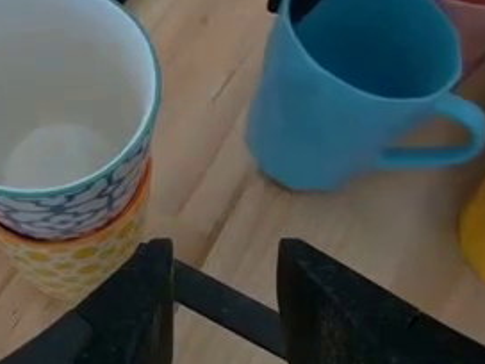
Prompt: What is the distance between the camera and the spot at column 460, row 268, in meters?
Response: 0.330 m

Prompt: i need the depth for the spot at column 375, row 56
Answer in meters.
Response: 0.314 m

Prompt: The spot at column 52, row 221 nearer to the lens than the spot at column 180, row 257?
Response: Yes

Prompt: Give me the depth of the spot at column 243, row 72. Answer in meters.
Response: 0.435 m

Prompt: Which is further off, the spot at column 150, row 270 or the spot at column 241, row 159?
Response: The spot at column 241, row 159

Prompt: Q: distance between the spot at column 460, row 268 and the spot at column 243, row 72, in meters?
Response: 0.205 m

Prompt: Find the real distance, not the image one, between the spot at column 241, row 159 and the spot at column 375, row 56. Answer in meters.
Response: 0.121 m

